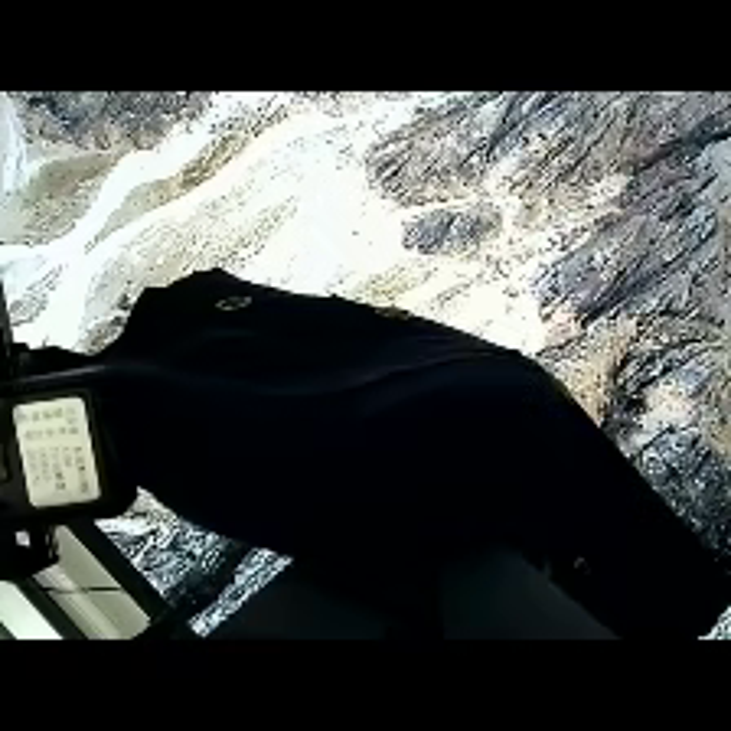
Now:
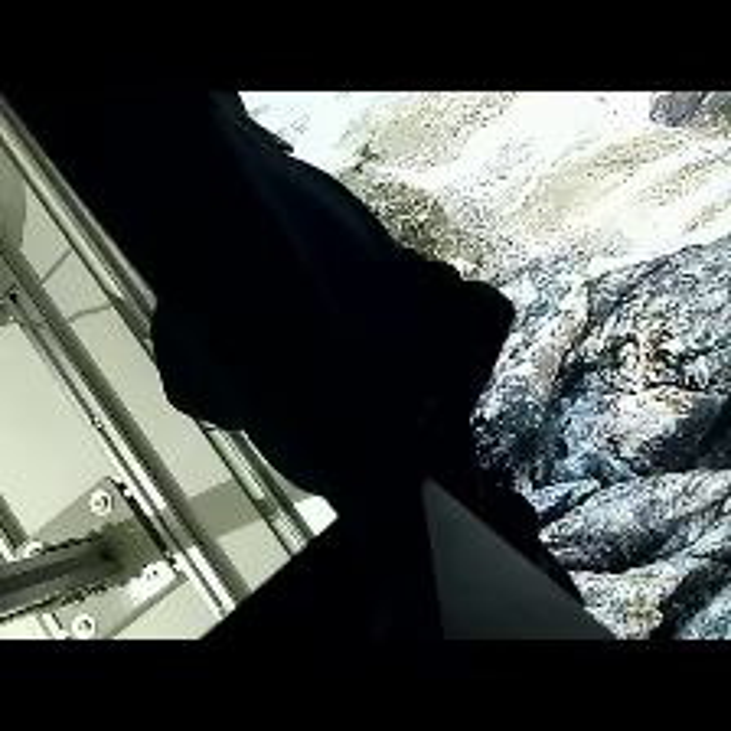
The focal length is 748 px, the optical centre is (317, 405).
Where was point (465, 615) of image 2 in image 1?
on the gripper
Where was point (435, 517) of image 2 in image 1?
on the gripper
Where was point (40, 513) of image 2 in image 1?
out of view
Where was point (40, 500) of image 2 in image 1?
out of view
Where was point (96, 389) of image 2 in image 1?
out of view
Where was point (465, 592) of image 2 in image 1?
on the gripper
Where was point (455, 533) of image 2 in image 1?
on the gripper
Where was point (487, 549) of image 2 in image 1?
on the gripper
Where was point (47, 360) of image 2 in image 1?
out of view
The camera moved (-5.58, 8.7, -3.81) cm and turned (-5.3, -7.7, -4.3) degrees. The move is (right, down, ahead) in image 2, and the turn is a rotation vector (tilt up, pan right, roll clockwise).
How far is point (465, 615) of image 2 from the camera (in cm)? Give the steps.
Same point in image 1: it moves with the camera, so can't triangulate
Depth ≈ 11.7 cm
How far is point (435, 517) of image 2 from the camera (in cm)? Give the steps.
Same point in image 1: it moves with the camera, so can't triangulate
Depth ≈ 14.0 cm
